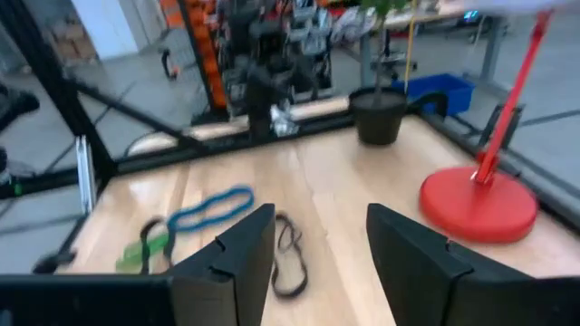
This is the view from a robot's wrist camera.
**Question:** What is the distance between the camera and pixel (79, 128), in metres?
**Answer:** It's roughly 0.577 m from the lens.

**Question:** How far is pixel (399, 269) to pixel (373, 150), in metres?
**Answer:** Around 0.531 m.

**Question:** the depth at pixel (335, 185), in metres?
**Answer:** 0.518 m, roughly.

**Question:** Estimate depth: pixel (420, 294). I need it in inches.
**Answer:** Maybe 2.8 in.

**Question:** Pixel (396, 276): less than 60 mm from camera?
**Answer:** No

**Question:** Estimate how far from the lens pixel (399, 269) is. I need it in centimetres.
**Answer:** About 8.1 cm.

